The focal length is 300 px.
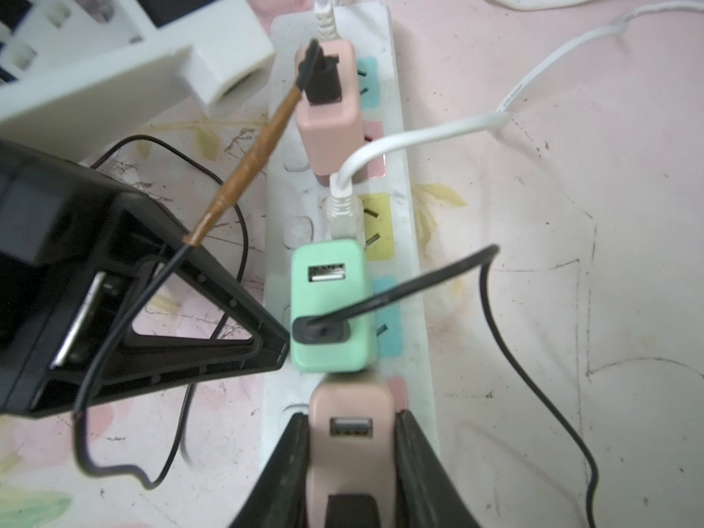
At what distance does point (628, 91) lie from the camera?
0.19m

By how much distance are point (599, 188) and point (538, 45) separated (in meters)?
0.10

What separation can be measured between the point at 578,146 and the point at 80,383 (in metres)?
0.26

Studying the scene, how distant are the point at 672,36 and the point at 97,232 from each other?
0.34 metres

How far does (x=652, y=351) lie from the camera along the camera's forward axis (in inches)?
5.98

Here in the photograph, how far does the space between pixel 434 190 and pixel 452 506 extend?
0.512ft

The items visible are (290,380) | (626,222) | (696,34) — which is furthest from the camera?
(696,34)

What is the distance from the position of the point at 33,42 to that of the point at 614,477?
0.872 ft

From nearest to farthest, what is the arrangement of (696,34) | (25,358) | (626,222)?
(25,358) → (626,222) → (696,34)

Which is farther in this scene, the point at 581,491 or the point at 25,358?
the point at 581,491

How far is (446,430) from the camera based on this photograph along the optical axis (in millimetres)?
150

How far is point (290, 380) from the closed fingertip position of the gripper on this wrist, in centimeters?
4.9

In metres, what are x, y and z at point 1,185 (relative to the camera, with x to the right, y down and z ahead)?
(-0.074, -0.015, 0.061)

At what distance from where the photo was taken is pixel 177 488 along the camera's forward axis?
152mm

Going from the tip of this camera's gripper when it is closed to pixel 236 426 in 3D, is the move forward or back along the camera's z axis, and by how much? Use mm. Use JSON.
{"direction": "forward", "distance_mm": 61}

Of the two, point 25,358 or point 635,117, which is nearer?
point 25,358

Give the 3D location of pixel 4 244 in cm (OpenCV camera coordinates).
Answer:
(-7.5, -0.4, 6.3)

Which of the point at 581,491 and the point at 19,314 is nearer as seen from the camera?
the point at 19,314

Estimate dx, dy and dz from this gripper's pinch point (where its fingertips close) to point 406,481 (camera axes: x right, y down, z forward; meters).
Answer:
(0.012, -0.006, -0.032)

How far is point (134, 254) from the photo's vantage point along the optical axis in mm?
93

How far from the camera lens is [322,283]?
93mm

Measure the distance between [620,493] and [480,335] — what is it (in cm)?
8.5

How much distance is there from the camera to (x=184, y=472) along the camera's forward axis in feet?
0.50

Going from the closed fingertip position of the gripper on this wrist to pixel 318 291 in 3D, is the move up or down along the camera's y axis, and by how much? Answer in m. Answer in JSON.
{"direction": "up", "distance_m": 0.042}

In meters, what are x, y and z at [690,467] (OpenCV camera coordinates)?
(0.155, 0.087, 0.138)

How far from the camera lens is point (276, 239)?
15.5 centimetres

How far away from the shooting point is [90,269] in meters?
0.08
